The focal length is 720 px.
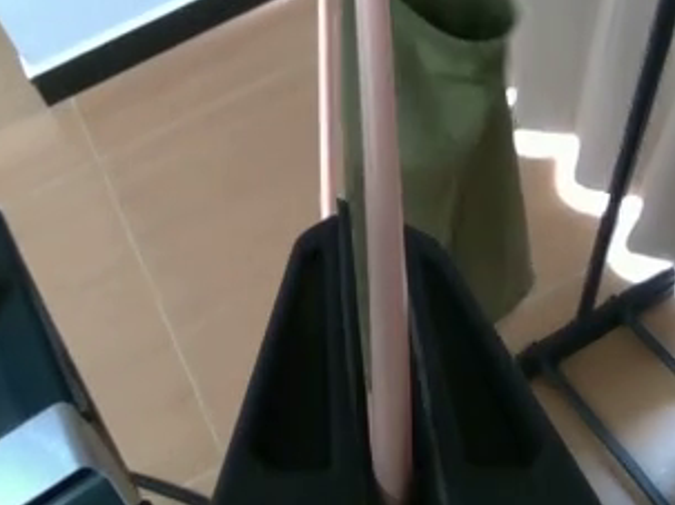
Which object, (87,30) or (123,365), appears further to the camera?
(87,30)

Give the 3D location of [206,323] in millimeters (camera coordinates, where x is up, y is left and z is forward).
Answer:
(-135, 247, 1349)

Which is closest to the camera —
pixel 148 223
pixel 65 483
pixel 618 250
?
pixel 65 483

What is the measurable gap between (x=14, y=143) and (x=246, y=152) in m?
0.626

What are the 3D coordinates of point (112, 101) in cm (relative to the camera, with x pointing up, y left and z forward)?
(36.9, 55.1, 176.3)

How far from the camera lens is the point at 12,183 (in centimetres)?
167.4

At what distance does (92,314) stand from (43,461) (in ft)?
3.448

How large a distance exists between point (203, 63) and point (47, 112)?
41.3 centimetres

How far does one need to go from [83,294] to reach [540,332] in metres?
0.885

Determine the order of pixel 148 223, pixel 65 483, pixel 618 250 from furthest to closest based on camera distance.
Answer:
pixel 148 223 > pixel 618 250 > pixel 65 483

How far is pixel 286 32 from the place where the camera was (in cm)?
176.1

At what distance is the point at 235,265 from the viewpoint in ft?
4.616

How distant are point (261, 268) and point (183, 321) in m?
0.179

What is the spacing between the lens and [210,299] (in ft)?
4.514

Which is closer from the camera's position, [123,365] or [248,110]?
[123,365]

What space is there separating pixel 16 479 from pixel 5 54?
6.042ft

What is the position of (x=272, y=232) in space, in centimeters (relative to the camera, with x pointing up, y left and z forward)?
(3.8, 12.9, 143.0)

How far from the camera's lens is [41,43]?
1.700 m

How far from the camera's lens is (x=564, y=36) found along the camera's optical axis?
1077 mm

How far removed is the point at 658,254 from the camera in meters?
1.159

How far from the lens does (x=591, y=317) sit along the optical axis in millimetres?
1185

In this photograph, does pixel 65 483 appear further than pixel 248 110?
No

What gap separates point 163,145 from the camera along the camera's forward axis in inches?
64.48
